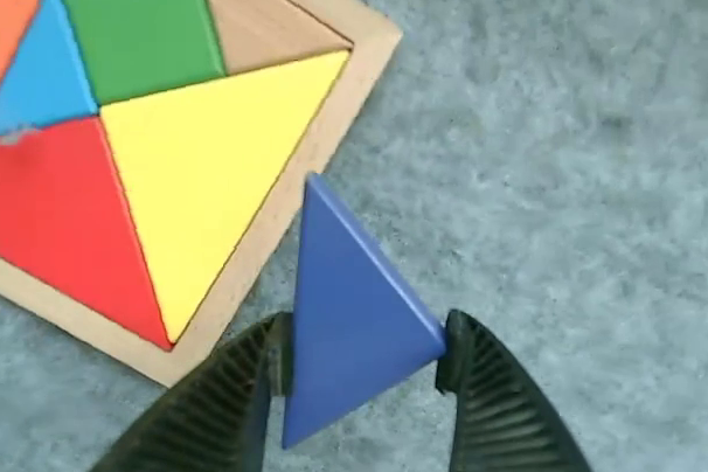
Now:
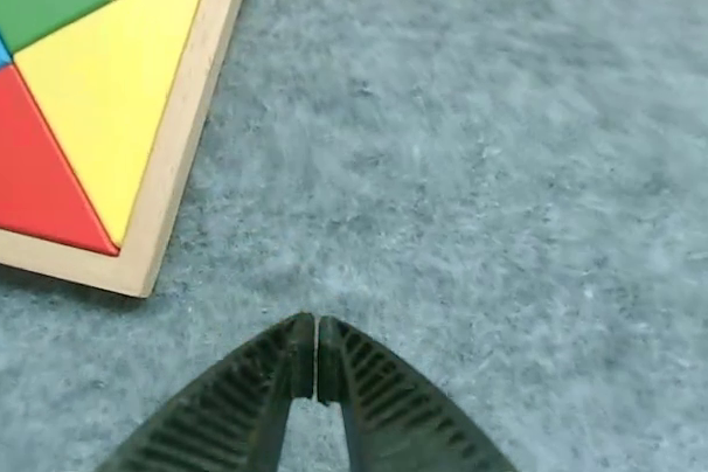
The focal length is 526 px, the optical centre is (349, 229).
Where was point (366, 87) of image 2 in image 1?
[459, 242]
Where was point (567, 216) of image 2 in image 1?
[594, 423]
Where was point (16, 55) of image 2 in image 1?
[105, 109]
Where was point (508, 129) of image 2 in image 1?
[578, 327]
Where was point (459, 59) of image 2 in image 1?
[562, 243]
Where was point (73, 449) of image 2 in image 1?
out of view
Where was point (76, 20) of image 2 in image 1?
[179, 84]
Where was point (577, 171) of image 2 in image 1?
[623, 386]
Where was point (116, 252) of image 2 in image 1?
[169, 348]
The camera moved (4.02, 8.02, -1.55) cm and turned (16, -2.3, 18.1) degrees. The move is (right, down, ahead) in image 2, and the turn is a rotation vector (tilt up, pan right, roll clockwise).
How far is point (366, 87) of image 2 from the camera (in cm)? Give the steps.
Match in image 1: (459, 242)
Lens distortion: small
With the camera's turn undone = (459, 242) rotated by (-16, 2.3, -18.1) degrees = (508, 351)
Disparity in y = 351 - 87 = 264 px
Pixels from centre = 351 - 229 = 122 px
Depth = (focal length * move down - pixels from centre * move ahead) / disparity = (526 * 8.02 - 122 * (-1.55)) / 264 = (4218.52 - (-189.1)) / 264 = 4407.62 / 264 = 16.7 cm
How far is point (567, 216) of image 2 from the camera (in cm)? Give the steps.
Match in image 1: (594, 423)
Lens distortion: small
With the camera's turn undone = (594, 423) rotated by (-16, 2.3, -18.1) degrees = (738, 508)
Disparity in y = 508 - 216 = 292 px
Pixels from centre = 508 - 229 = 279 px
Depth = (focal length * move down - pixels from centre * move ahead) / disparity = (526 * 8.02 - 279 * (-1.55)) / 292 = (4218.52 - (-432.45)) / 292 = 4650.97 / 292 = 15.9 cm
